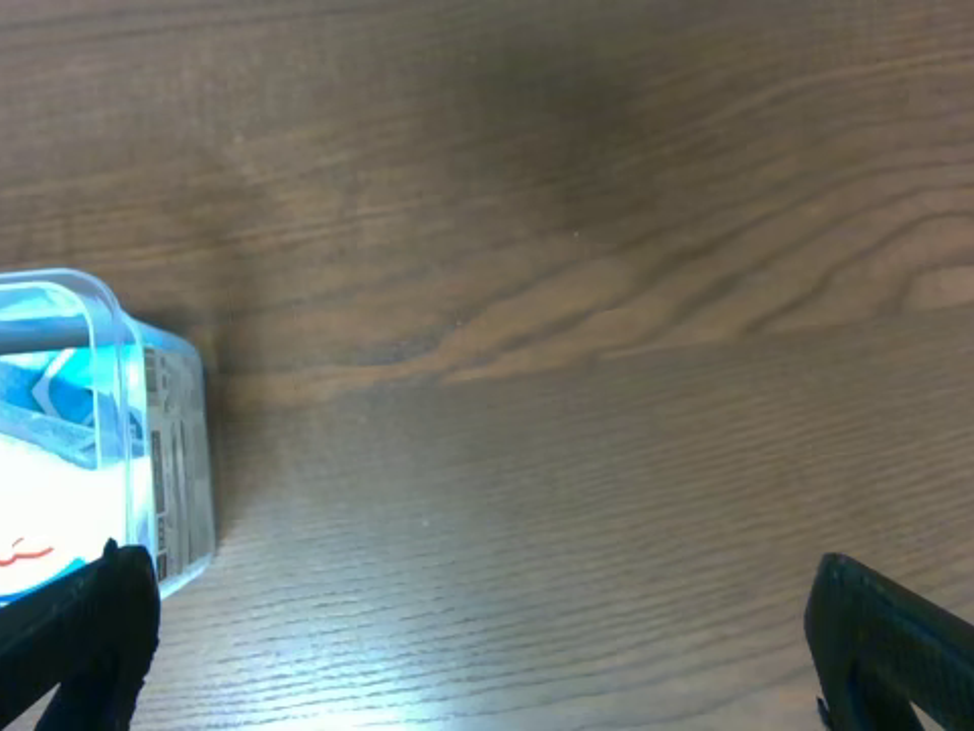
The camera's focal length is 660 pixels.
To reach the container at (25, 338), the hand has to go left.
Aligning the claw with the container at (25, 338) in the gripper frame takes 19 cm left and 3 cm down.
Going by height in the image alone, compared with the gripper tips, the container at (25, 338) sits higher.
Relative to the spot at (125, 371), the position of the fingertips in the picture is lower.
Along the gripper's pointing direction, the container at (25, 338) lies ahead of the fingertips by 18 cm.
